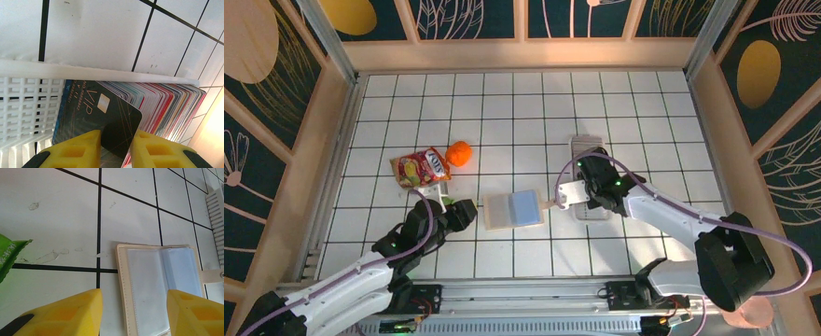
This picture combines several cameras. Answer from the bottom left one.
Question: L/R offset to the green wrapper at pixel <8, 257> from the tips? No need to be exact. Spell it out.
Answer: Eighty-two millimetres to the left

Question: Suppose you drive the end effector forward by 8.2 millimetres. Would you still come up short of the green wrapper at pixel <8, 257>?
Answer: Yep

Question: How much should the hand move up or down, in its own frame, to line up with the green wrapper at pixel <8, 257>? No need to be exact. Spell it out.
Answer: Fourteen millimetres up

